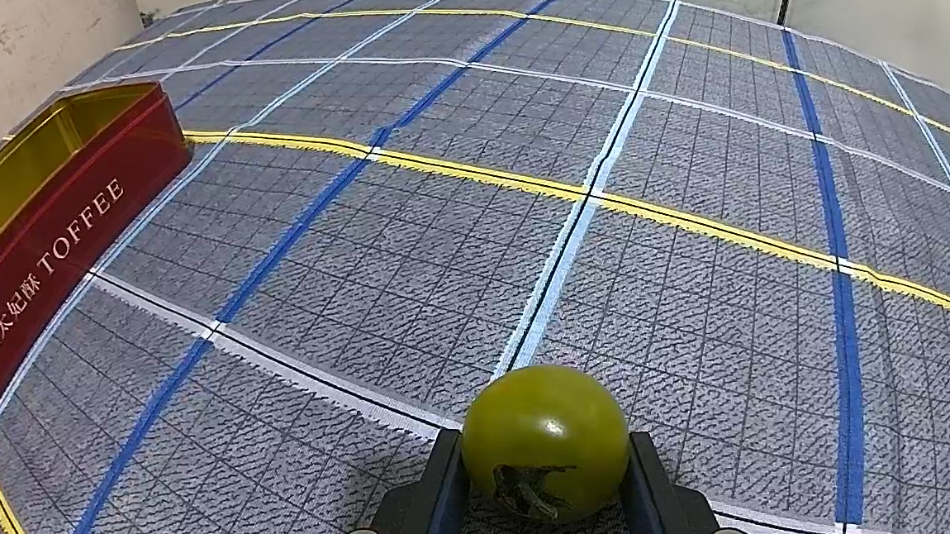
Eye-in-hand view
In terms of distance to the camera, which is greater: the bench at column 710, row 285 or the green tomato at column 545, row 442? I'd go with the bench.
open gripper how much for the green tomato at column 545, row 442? Looks like 3.6 centimeters.
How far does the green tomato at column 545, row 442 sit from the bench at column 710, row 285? ~9.5 centimeters
